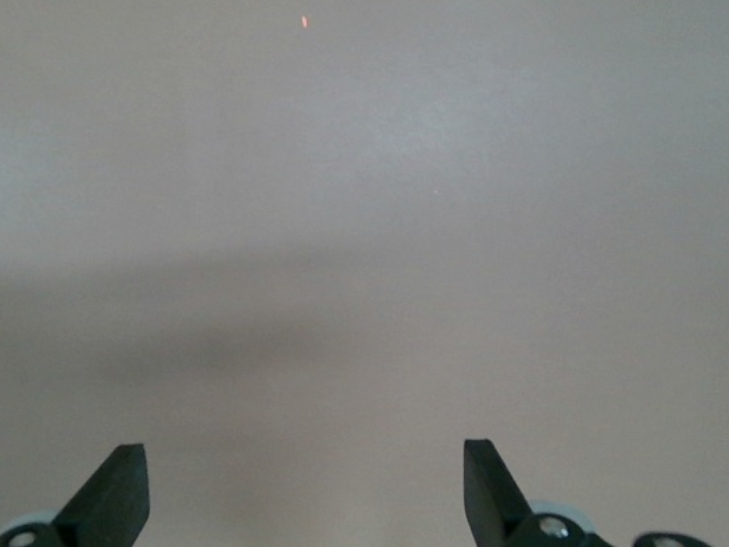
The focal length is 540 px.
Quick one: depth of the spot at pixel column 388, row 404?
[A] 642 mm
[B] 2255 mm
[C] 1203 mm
[A]
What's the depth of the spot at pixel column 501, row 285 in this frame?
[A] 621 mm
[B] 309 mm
[A]
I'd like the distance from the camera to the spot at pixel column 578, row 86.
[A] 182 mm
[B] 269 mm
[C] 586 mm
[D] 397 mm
[C]
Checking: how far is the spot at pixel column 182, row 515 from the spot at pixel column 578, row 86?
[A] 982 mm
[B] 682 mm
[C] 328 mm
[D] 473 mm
[B]
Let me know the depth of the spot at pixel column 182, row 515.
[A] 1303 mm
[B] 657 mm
[B]
